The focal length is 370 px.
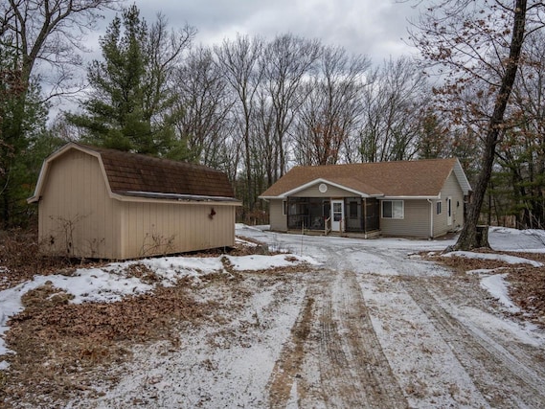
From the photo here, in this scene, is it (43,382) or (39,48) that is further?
(39,48)

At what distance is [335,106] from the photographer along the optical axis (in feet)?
112

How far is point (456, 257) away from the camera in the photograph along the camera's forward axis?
11.5 m

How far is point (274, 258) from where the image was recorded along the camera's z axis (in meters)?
10.6

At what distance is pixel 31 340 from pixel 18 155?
36.4ft

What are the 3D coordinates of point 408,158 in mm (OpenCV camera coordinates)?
(12328, -4163, 33294)

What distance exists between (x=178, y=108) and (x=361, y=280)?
1691cm

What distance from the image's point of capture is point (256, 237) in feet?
65.6

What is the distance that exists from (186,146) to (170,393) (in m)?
18.3

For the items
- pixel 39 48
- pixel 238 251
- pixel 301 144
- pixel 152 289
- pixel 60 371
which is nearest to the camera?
pixel 60 371

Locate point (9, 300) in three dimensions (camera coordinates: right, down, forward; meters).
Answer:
(-3.81, 1.39, 5.45)

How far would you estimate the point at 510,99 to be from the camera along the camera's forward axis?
12216 millimetres

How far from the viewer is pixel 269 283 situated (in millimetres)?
8035

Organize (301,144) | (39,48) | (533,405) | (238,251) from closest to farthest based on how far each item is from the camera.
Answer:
(533,405)
(238,251)
(39,48)
(301,144)

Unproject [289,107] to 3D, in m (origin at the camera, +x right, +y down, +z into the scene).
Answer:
(1.63, -9.04, 34.63)

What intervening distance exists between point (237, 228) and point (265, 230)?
198 cm

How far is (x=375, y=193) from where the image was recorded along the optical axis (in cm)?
2100

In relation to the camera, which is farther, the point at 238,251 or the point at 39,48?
the point at 39,48

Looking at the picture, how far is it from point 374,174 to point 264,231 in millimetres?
8041

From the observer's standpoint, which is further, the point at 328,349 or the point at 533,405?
the point at 328,349

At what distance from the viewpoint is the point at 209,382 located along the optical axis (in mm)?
3555

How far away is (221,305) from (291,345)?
6.47 feet

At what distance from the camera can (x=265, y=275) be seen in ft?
29.1
